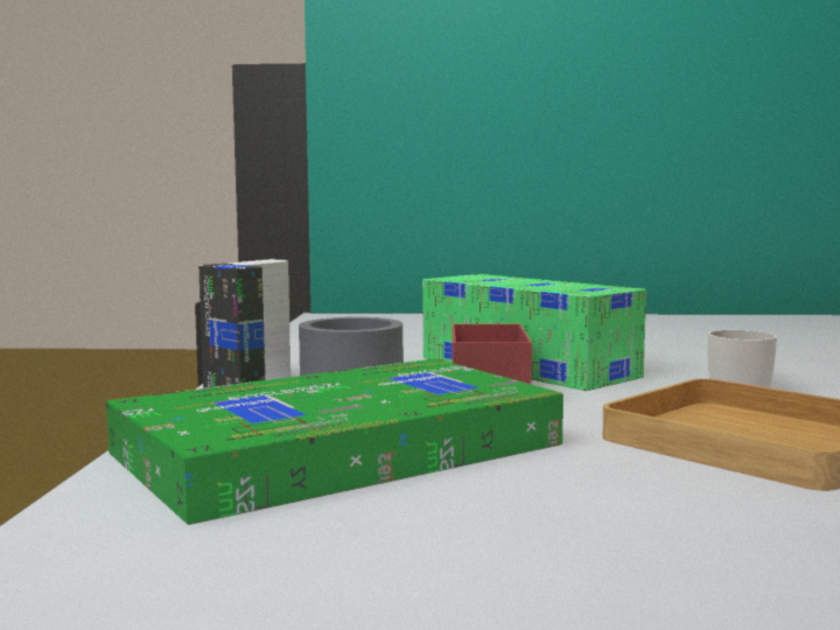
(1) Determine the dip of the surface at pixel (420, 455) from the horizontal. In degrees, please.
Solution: 90°
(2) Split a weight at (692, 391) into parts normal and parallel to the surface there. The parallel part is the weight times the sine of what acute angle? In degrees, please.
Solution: 90°
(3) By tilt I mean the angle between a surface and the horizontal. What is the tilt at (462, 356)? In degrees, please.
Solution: 90°
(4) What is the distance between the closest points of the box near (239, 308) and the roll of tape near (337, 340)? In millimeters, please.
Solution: 116 mm
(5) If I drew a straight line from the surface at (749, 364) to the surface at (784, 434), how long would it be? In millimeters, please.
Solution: 120 mm
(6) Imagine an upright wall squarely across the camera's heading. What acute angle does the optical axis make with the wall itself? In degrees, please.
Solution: 82°
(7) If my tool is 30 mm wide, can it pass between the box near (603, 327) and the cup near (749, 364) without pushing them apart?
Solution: yes
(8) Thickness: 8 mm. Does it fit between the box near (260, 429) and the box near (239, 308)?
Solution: yes
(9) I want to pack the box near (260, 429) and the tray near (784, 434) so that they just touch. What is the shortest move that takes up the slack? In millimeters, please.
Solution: 33 mm
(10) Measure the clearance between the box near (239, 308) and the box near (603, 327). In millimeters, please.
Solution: 257 mm
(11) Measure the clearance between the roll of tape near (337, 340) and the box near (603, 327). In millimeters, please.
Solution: 56 mm
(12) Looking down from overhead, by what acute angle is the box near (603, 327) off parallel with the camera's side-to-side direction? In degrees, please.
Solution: 49°
